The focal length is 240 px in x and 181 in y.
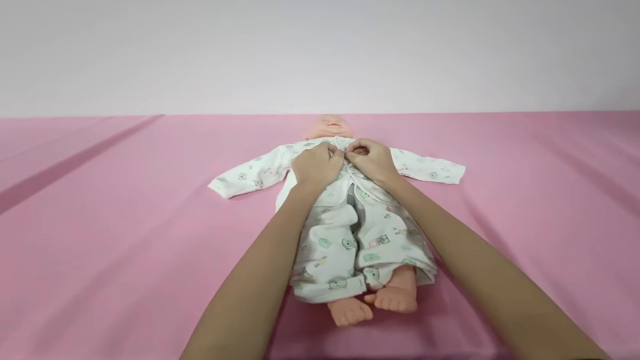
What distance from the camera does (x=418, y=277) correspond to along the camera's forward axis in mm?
295

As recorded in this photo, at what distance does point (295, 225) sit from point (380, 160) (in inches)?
6.88

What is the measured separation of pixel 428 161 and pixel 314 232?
32.7 cm

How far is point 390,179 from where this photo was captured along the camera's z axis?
1.125 feet

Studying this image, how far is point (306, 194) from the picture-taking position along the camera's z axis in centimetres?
31.5

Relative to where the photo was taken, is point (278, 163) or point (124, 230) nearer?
point (124, 230)

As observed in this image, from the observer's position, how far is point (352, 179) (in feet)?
1.202

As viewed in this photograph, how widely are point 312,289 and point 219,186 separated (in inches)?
11.22

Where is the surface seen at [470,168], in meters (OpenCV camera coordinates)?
(0.324, -0.033, 0.506)

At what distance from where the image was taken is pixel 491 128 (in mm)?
665

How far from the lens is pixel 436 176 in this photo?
18.82 inches

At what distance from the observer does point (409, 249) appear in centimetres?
27.0

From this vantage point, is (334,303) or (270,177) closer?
(334,303)

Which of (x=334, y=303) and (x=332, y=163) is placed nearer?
(x=334, y=303)

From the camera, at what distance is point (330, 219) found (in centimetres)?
30.9

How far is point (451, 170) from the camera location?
1.579ft

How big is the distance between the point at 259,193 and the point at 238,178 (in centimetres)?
5.4

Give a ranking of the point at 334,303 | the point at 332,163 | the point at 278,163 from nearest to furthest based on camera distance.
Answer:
the point at 334,303 < the point at 332,163 < the point at 278,163

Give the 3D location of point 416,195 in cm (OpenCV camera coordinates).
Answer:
(13.1, 2.8, 32.7)

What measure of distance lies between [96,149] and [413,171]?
0.767 m

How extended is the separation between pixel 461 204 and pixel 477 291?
0.214 m

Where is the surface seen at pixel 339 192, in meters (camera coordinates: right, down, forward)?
(0.029, 0.024, 0.356)

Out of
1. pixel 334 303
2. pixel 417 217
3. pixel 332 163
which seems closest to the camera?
pixel 334 303
